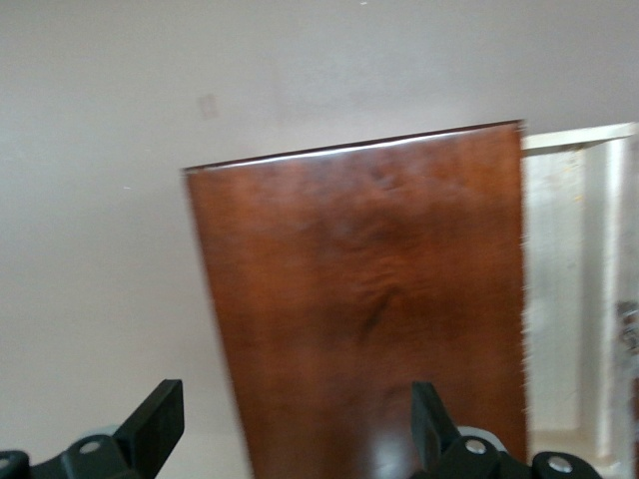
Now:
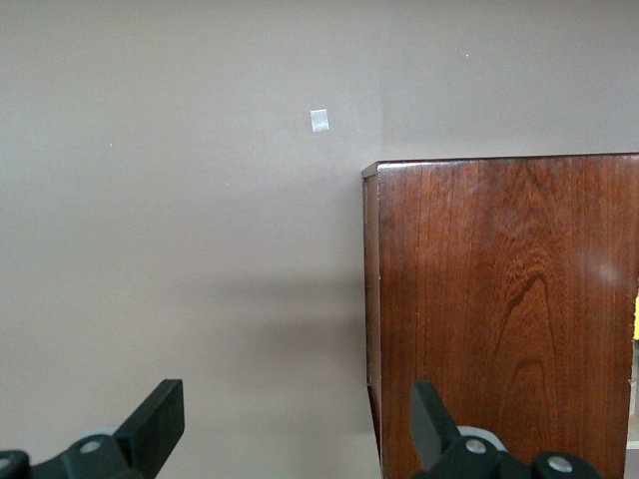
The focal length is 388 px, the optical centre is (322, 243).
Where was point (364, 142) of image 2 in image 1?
[258, 126]
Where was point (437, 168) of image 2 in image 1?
[248, 169]
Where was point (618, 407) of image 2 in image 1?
[516, 439]
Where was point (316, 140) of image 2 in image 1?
[207, 129]
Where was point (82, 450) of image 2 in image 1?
on the gripper
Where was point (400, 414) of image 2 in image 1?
[262, 444]
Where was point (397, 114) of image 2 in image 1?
[290, 88]
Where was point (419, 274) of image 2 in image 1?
[253, 295]
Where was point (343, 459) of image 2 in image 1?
hidden
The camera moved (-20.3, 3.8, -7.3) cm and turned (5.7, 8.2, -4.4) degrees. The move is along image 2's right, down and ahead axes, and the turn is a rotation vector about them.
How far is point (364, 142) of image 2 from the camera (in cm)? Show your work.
Same point in image 1: (258, 126)
Lens distortion: small
Corrected for the turn = (258, 126) rotated by (-5.7, -8.2, 4.4) degrees = (210, 157)
Parallax in x = 210 - 364 = -154 px
Pixels from centre = 210 - 322 = -112 px
Depth = (focal length * move right - pixels from centre * move ahead) / parallax = (388 * (-20.3) - (-112) * (-7.3)) / (-154) = (-7876.4 - 817.6) / (-154) = -8694 / (-154) = 56.5 cm
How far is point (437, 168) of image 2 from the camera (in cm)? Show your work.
Same point in image 1: (248, 169)
Lens distortion: small
Corrected for the turn = (248, 169) rotated by (-5.7, -8.2, 4.4) degrees = (195, 199)
Parallax in x = 195 - 437 = -242 px
Pixels from centre = 195 - 322 = -127 px
Depth = (focal length * move right - pixels from centre * move ahead) / parallax = (388 * (-20.3) - (-127) * (-7.3)) / (-242) = (-7876.4 - 927.1) / (-242) = -8803.5 / (-242) = 36.4 cm
